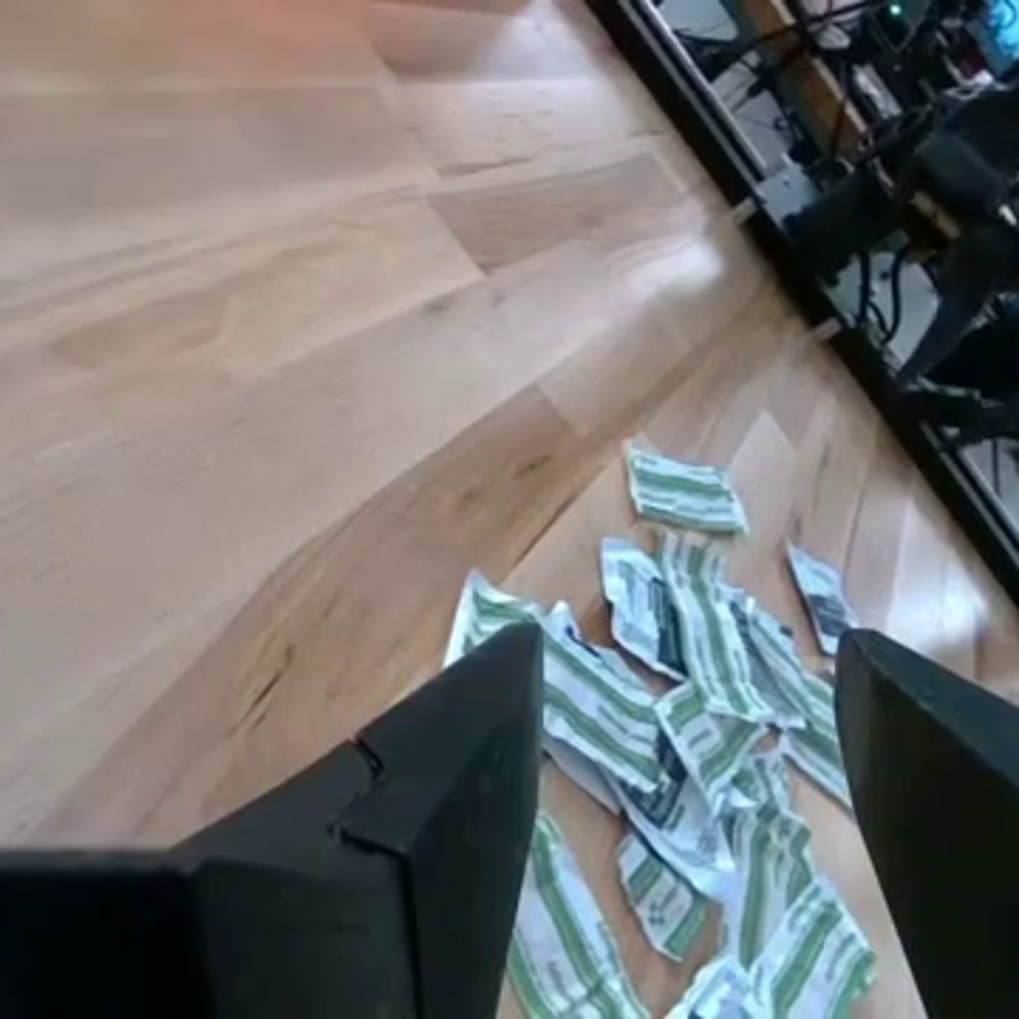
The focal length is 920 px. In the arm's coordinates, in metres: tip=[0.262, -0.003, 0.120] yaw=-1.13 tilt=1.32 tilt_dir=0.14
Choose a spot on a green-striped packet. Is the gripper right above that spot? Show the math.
Green-striped packet: pixel (570, 975)
Going straight down, the gripper lands at: (163, 949)
Offset right in the picture ≈ 0.098 m
Offset up in the picture ≈ 0.022 m (measured parallel to the ground, though from here the point appears below the landing spot)
Picture right, in the arm's axes = (cos(yaw), sin(yaw)) = (cos(-1.13), sin(-1.13)) = (0.427, -0.904)
Picture up, in the arm's axes = (-sin(yaw), cos(yaw)) = (0.904, 0.427)
Move = offset right · picture right + offset up · picture up = 0.098 · (0.427, -0.904) + 0.022 · (0.904, 0.427) = (0.062, -0.079) m
New position = tip + move = (0.262, -0.003) + (0.062, -0.079) = (0.324, -0.082) m
Length of the move = √(0.062² + (-0.079)²) = 0.100 m
Lined up (within 0.02 m)? 0.100 ≥ 0.02, so no
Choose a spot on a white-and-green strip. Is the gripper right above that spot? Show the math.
White-and-green strip: pixel (669, 907)
Going straight down, the gripper lands at: (163, 949)
Offset right in the picture ≈ 0.133 m
Offset up in the picture ≈ 0.051 m
Picture right, in the arm's axes = (cos(yaw), sin(yaw)) = (cos(-1.13), sin(-1.13)) = (0.427, -0.904)
Picture up, in the arm's axes = (-sin(yaw), cos(yaw)) = (0.904, 0.427)
Move = offset right · picture right + offset up · picture up = 0.133 · (0.427, -0.904) + 0.051 · (0.904, 0.427) = (0.103, -0.098) m
New position = tip + move = (0.262, -0.003) + (0.103, -0.098) = (0.365, -0.101) m
Length of the move = √(0.103² + (-0.098)²) = 0.142 m
Lined up (within 0.02 m)? 0.142 ≥ 0.02, so no
